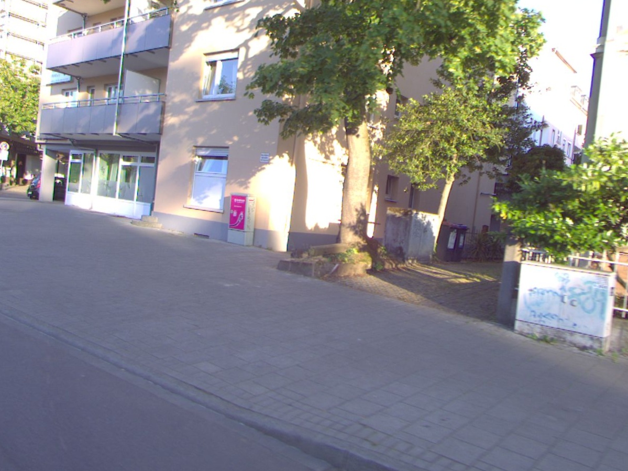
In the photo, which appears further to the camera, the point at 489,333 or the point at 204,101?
the point at 204,101

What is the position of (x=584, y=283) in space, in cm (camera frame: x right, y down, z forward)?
(343, 59, 633)

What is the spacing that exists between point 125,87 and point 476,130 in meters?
13.2

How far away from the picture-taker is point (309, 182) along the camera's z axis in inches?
586

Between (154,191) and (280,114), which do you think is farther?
(154,191)

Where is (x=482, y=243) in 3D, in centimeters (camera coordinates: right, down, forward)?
(538, 25, 1618)

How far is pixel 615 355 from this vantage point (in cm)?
602

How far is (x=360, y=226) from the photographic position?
11.4 metres

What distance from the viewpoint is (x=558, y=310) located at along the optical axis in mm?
6529

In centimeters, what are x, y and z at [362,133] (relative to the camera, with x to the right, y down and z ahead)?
(106, -214, 1120)

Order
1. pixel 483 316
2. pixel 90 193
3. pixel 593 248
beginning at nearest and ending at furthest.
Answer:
pixel 593 248, pixel 483 316, pixel 90 193

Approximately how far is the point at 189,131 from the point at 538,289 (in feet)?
41.4

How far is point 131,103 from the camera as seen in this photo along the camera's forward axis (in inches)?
732

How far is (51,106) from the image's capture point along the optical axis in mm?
23828

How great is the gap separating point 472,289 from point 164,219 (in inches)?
431

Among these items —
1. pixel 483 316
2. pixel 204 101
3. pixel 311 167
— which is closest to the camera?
pixel 483 316

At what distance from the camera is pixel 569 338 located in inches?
252

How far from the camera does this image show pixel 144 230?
52.0ft

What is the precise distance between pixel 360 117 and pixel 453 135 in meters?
2.88

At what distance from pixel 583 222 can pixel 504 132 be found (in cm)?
493

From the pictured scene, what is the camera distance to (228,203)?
15108mm

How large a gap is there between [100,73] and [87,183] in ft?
15.8

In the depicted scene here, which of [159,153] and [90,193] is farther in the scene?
[90,193]
